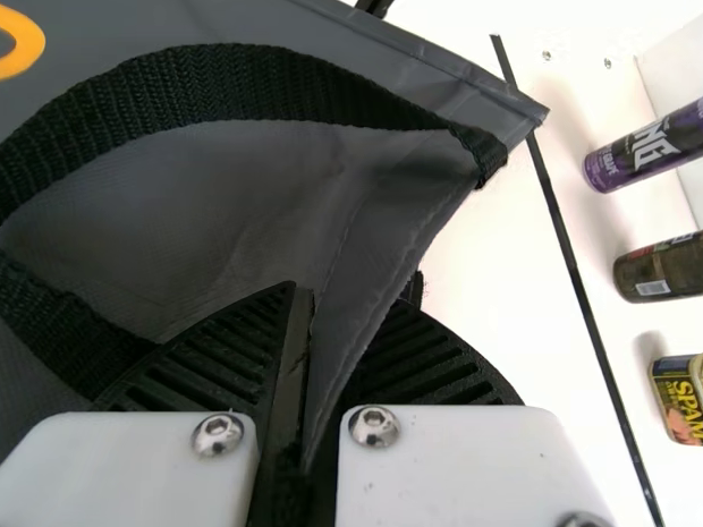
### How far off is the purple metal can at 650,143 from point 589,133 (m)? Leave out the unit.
0.101

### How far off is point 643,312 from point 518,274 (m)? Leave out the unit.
0.202

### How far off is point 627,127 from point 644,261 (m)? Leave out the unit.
0.242

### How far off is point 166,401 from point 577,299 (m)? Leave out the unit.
0.489

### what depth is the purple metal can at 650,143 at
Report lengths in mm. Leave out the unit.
478

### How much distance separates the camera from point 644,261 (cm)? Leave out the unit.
48.3

